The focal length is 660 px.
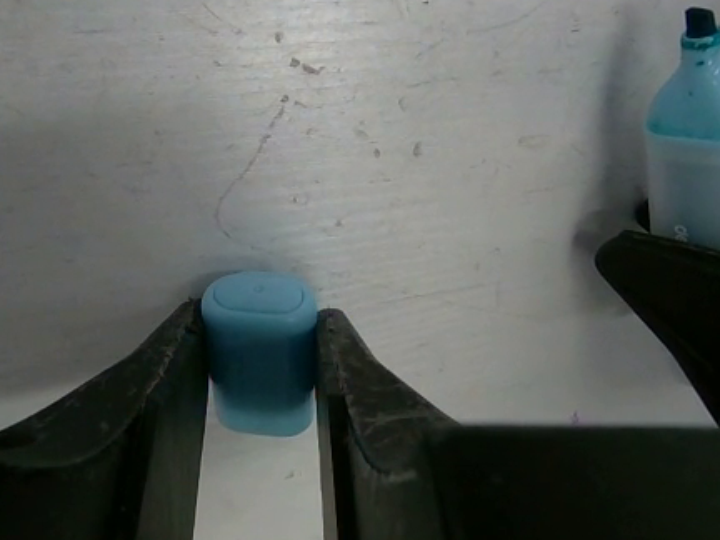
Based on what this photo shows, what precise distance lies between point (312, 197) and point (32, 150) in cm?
5.8

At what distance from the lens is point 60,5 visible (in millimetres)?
104

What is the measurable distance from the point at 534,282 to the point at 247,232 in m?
0.083

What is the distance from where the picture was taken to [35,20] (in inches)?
4.07

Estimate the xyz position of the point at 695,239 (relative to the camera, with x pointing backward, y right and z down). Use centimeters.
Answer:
(-15.5, 7.5, -0.7)

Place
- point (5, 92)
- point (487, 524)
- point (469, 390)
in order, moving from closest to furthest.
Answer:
point (487, 524), point (5, 92), point (469, 390)

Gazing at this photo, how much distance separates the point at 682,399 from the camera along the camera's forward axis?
0.243m

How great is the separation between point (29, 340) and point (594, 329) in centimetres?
15.6

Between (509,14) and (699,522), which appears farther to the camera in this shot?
(509,14)

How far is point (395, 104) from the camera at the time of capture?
138 mm

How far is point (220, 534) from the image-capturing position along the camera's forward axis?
0.194 meters

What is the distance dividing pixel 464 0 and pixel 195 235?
73 millimetres

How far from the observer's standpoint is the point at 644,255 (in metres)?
0.162

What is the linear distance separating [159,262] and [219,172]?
0.079 feet

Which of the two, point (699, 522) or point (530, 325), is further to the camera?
point (530, 325)

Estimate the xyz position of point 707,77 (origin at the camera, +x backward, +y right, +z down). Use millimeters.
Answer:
(-135, 68, -38)

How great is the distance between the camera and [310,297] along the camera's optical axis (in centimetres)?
13.3

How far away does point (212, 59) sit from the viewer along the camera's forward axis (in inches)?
4.66

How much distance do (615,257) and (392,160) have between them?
0.064 m

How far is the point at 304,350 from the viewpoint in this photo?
5.28 inches

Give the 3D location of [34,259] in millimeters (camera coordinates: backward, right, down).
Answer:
(-126, -66, -2)

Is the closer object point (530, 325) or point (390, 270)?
point (390, 270)

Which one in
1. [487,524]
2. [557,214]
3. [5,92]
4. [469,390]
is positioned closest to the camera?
[487,524]
